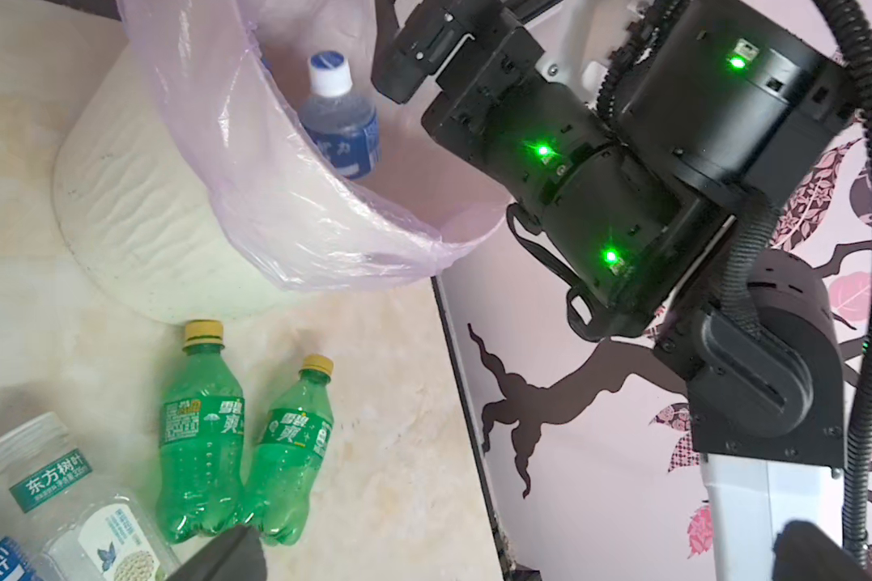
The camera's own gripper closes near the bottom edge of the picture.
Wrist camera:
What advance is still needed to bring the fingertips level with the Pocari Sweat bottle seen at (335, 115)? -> I'd say 36 cm.
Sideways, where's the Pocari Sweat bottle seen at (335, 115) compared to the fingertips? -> Approximately 13 cm to the left.
